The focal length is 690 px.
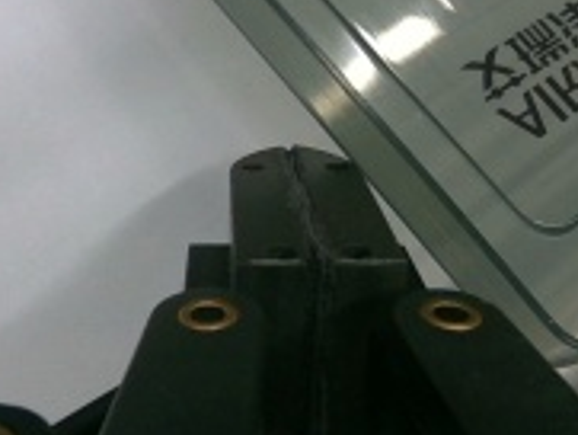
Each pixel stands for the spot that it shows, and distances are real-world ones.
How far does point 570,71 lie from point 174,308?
3.27 inches

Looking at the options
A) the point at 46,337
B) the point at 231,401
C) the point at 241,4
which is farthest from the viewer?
the point at 241,4

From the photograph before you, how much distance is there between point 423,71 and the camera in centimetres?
11.4

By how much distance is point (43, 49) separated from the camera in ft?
0.378

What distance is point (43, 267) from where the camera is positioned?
103 mm

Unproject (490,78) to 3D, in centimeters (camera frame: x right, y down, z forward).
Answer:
(3.3, -2.3, 11.7)

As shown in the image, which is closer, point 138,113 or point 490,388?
point 490,388

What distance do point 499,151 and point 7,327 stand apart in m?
0.080

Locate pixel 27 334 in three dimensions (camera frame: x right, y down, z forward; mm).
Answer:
(-39, 17, 99)

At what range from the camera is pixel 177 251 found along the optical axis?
0.107 m

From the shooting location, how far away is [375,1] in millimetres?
117

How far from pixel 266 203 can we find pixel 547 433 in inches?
1.86

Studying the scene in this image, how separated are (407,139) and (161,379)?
59 millimetres

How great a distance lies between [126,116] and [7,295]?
0.035m

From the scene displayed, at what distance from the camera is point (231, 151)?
11.5 cm

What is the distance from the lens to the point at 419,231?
10.6 centimetres

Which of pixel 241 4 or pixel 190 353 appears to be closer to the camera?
pixel 190 353

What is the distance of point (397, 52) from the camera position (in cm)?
11.4

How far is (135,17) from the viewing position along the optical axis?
0.121 metres

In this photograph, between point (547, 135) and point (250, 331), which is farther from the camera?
point (547, 135)

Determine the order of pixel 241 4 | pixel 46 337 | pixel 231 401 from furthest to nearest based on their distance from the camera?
pixel 241 4
pixel 46 337
pixel 231 401

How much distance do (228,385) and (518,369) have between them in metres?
0.029

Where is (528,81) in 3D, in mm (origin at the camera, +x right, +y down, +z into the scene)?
(40, -23, 119)
